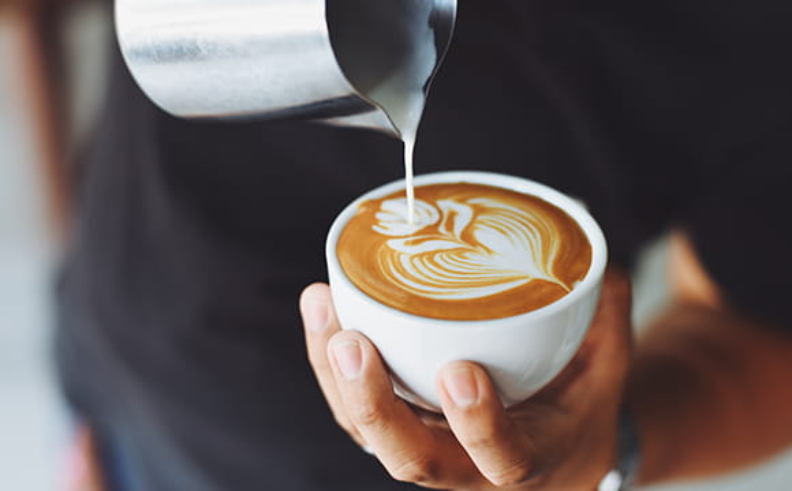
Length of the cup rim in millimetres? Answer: About 111 mm
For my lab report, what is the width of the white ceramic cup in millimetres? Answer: About 90 mm
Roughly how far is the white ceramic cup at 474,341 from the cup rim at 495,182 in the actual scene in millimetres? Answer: About 108 mm
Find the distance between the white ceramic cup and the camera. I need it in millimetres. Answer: About 393 mm
